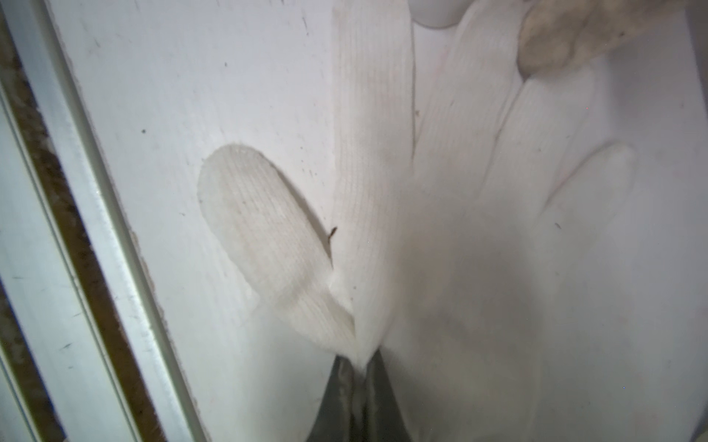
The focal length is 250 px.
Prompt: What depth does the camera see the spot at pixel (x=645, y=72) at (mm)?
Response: 107 millimetres.

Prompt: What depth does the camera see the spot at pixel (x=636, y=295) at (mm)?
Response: 114 millimetres.

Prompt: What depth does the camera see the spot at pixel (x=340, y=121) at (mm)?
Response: 96 millimetres.

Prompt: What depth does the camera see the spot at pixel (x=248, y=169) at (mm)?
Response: 89 millimetres.

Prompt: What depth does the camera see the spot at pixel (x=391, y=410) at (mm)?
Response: 65 millimetres.

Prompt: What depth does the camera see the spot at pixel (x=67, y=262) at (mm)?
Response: 85 millimetres.

